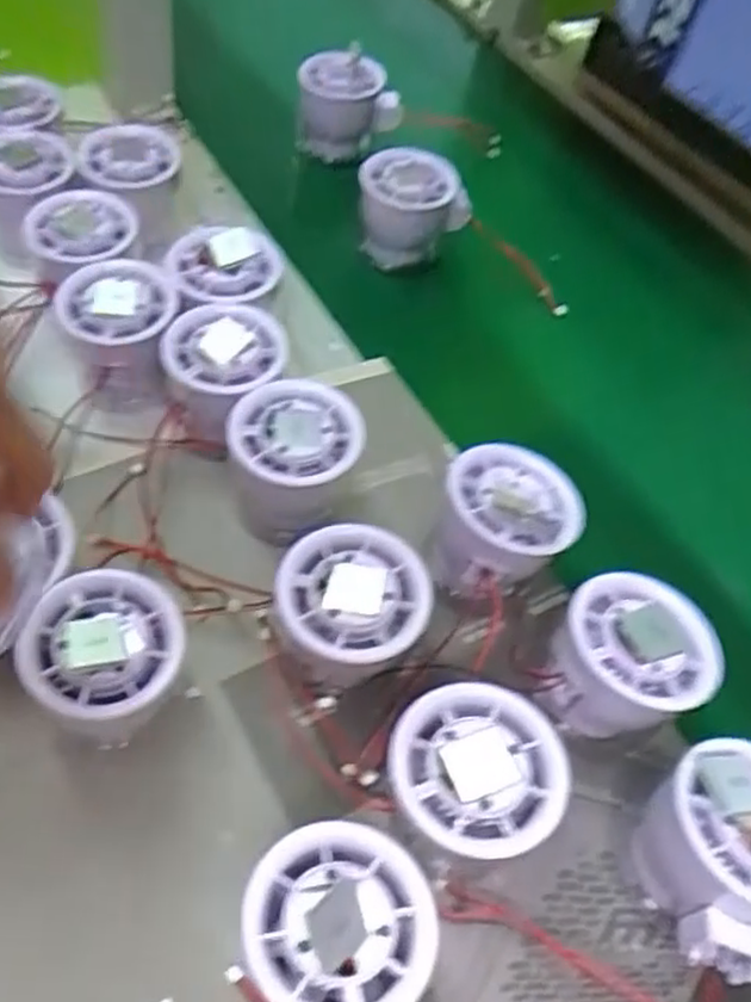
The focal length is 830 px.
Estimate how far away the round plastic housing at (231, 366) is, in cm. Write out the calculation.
Edges: (220, 303), (220, 445)
True size ≈ 7.0 cm
Size in pixels = 445 − 303 = 142 px
Distance from the camera = focal length × true size ÷ size in pixels = 830 × 7.0 ÷ 142 = 40.9 cm
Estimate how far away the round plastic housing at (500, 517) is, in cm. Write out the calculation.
Edges: (438, 523), (585, 523)
True size ≈ 6.6 cm
Size in pixels = 585 − 438 = 147 px
Distance from the camera = focal length × true size ÷ size in pixels = 830 × 6.6 ÷ 147 = 37.3 cm
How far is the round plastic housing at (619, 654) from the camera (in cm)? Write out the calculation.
Edges: (547, 667), (725, 666)
True size ≈ 7.3 cm
Size in pixels = √((725 − 547)² + (667 − 666)²) = 178 px
Distance from the camera = focal length × true size ÷ size in pixels = 830 × 7.3 ÷ 178 = 34.0 cm
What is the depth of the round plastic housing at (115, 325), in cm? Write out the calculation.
Edges: (119, 258), (119, 412)
True size ≈ 7.8 cm
Size in pixels = 412 − 258 = 154 px
Distance from the camera = focal length × true size ÷ size in pixels = 830 × 7.8 ÷ 154 = 42.0 cm
